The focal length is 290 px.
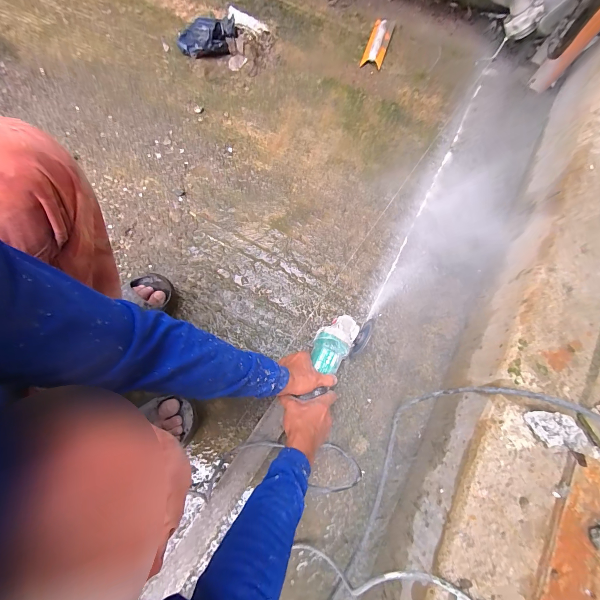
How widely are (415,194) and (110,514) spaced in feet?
2.597

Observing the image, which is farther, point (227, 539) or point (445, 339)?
point (445, 339)

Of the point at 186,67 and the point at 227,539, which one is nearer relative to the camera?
the point at 227,539

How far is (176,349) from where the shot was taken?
34.7 centimetres

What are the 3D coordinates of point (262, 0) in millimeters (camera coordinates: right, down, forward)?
(-113, -913, 886)

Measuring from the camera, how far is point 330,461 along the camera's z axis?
0.587m

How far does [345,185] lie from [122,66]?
72.7cm

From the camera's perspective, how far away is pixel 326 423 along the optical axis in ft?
1.669

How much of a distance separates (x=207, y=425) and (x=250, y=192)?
0.552m

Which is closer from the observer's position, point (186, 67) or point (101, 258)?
point (101, 258)

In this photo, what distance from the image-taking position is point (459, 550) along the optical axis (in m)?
0.393

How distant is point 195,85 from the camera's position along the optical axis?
812 millimetres

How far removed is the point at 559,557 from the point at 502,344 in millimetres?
288

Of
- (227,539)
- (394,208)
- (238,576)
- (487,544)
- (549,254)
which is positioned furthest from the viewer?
(394,208)

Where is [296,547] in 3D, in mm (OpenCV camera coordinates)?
(-6, 458, 539)

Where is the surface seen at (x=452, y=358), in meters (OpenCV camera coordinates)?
(0.336, 0.129, 0.642)

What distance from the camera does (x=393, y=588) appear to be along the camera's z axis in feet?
1.497

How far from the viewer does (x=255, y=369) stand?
445mm

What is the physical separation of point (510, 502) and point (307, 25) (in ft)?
4.020

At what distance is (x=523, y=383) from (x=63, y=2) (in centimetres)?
152.8

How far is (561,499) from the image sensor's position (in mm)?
403

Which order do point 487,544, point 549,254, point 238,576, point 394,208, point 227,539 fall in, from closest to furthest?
point 238,576
point 227,539
point 487,544
point 549,254
point 394,208

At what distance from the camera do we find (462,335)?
2.058 ft
